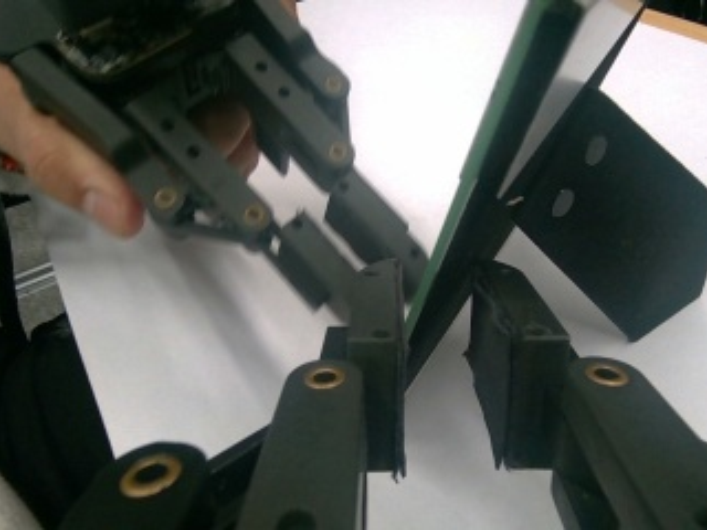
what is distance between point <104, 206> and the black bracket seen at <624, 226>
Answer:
~17.2 cm
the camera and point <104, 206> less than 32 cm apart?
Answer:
yes
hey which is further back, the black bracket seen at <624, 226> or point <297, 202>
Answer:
point <297, 202>
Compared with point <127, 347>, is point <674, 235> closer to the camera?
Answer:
yes
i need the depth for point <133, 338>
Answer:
~21.8 cm
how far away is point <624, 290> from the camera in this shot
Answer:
~17.7 cm
